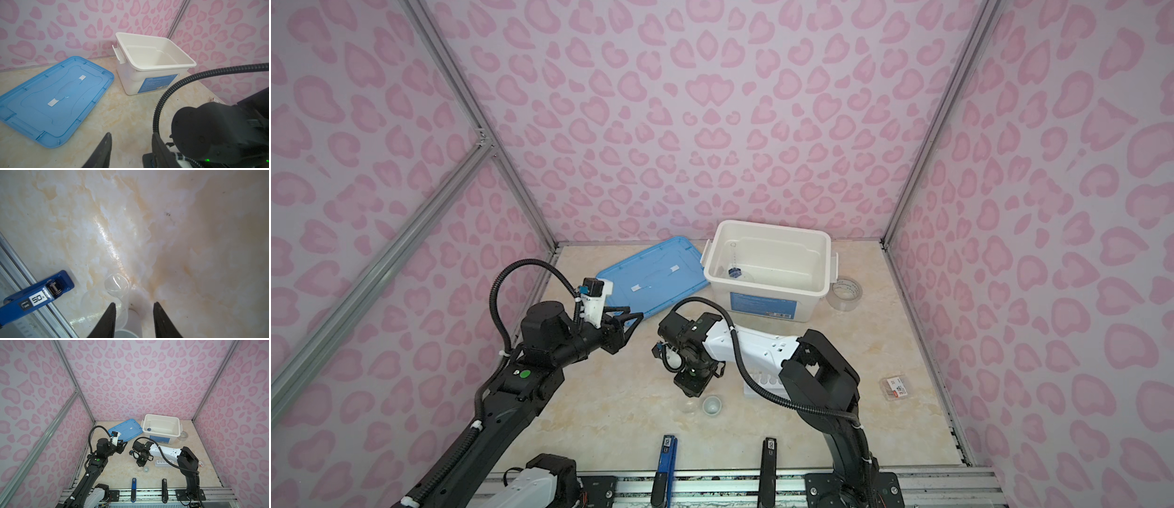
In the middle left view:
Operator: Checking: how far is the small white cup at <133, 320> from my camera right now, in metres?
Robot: 0.130 m.
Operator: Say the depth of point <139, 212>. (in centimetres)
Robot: 11.1 cm.
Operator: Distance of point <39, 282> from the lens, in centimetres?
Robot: 15.1 cm.
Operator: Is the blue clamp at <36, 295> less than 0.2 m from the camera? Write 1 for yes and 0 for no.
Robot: 1
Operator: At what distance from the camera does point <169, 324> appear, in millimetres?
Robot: 66 mm.
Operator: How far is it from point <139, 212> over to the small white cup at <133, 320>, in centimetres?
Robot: 13.2 cm.
